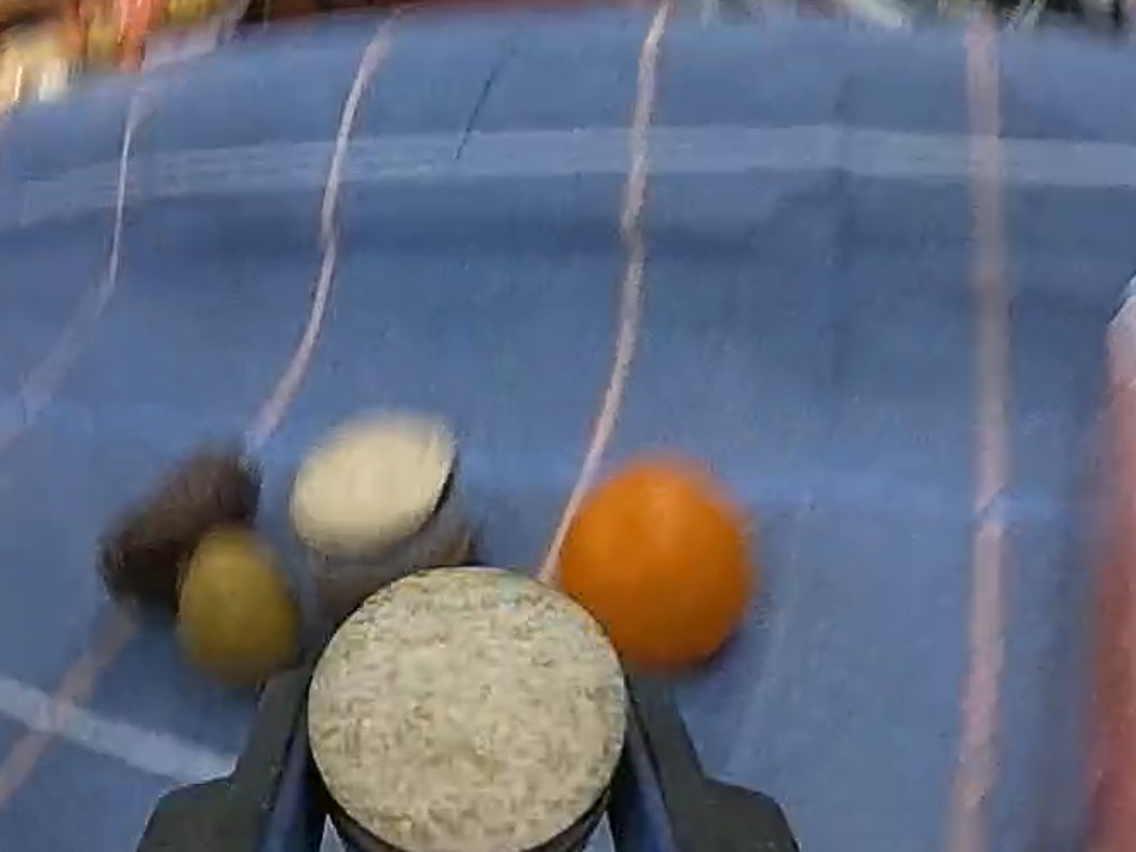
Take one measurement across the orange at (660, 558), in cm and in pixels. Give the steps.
True size ~ 3.7 cm
Opposite edges: (598, 484), (730, 641)
Apparent size = sqrt((730 - 598)**2 + (641 - 484)**2) = 205 px
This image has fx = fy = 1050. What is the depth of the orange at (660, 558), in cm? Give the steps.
Depth = focal length * true size / apparent size = 1050 * 3.7 / 205 = 19.0 cm
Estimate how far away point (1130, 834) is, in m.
0.11
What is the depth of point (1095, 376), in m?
0.21
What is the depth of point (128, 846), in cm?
18.1
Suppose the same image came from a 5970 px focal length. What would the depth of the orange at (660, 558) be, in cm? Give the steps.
Depth = focal length * true size / apparent size = 5970 * 3.7 / 205 = 107.8 cm
